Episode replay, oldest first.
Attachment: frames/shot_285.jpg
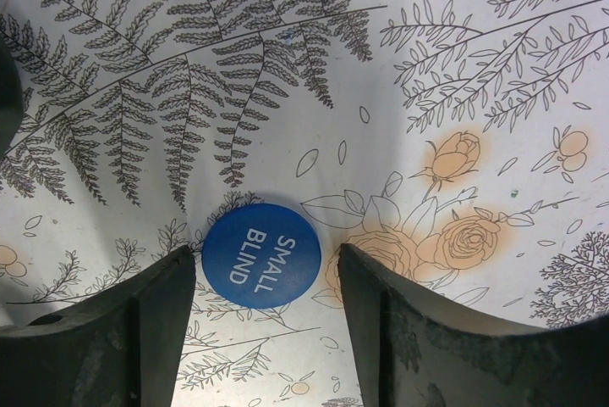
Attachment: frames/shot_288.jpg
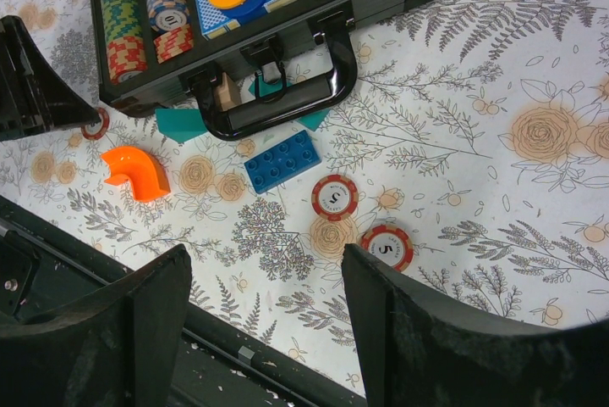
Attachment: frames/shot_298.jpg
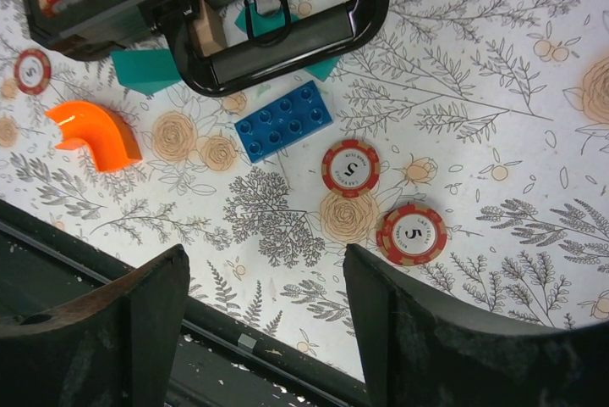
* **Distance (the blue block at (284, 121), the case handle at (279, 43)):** 51 millimeters
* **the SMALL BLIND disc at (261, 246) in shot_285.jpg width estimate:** 49 millimeters
